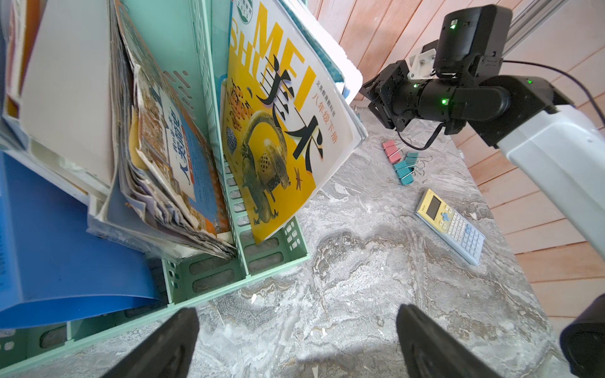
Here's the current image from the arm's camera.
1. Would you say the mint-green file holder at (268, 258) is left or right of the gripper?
Left.
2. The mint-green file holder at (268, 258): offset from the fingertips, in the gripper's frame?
4.6 cm to the left; 15.4 cm down; 19.8 cm forward.
